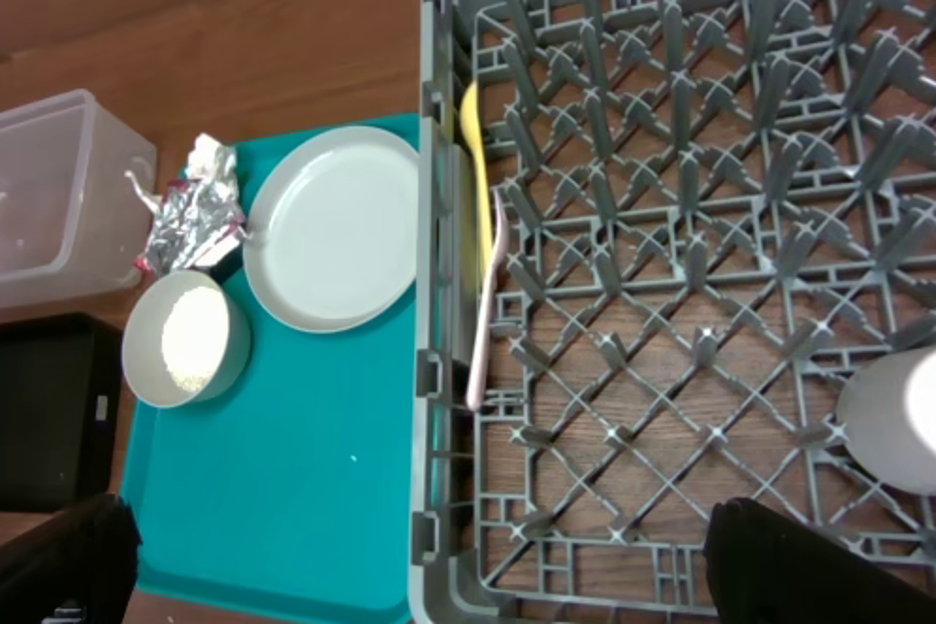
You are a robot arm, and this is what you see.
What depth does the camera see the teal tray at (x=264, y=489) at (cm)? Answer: Roughly 50.7 centimeters from the viewpoint.
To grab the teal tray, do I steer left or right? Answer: Left.
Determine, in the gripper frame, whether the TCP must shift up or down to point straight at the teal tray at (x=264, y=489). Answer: It's down in the gripper's frame.
